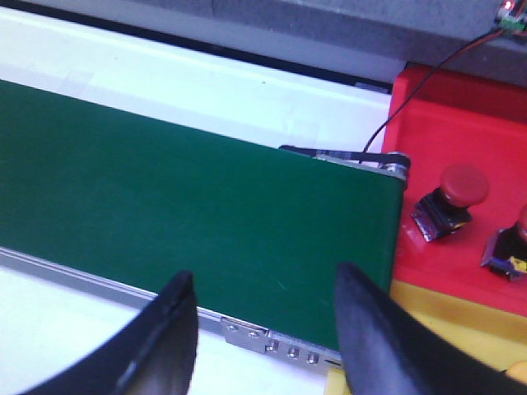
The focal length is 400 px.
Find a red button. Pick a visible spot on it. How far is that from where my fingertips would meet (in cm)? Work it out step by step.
Where the fingertips would meet: at (271, 299), depth ≈ 11.7 cm
Red button: at (464, 184), depth ≈ 33.3 cm
Ahead = object depth − fingertip depth = 33.3 − 11.7 = 21.6 cm
Right of the fingertips ≈ 16.3 cm
Down from the fingertips ≈ -3.5 cm
Straight-line distance = √(ahead² + right² + down²) = √(21.6² + 16.3² + (-3.5)²) = 27.3 cm
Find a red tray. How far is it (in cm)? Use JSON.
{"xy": [464, 118], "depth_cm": 47.0}
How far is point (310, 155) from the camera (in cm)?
36.1
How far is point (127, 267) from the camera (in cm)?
29.8
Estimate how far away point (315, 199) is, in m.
0.330
